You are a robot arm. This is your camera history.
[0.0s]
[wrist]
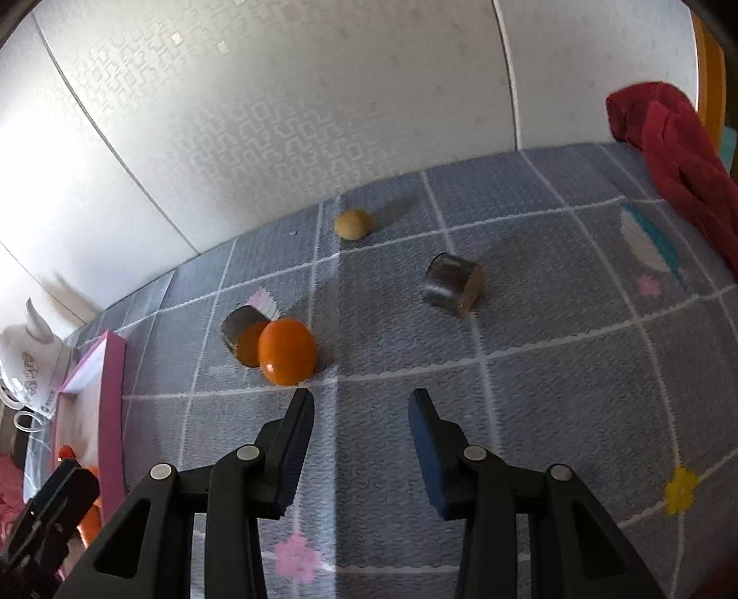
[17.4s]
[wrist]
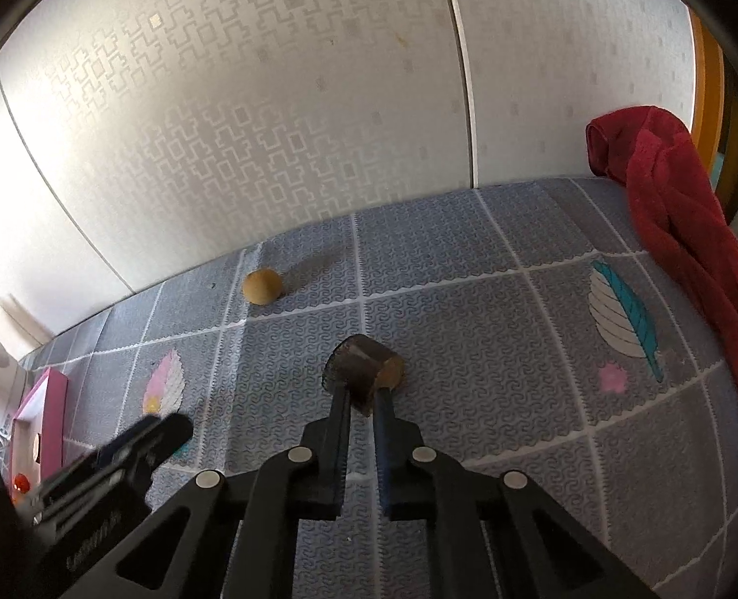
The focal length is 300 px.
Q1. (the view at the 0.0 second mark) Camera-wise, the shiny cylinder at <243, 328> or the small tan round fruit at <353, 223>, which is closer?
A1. The shiny cylinder

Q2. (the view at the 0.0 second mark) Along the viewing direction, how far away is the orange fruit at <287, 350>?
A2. 16.1 cm

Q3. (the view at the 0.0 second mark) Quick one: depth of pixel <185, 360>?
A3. 22.5 cm

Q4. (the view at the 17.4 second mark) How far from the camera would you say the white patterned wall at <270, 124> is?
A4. 18.9 cm

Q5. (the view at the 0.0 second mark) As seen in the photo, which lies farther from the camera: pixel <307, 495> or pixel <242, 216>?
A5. Pixel <242, 216>

